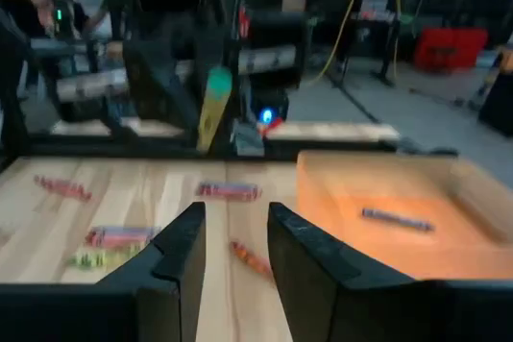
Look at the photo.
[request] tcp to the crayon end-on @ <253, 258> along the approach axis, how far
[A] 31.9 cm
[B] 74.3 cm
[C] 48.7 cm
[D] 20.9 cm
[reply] D
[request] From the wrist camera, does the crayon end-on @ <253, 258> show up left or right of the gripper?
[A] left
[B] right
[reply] B
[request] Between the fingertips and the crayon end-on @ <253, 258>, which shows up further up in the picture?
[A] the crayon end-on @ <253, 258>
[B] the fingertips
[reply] B
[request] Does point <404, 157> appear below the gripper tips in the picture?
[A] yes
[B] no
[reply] B
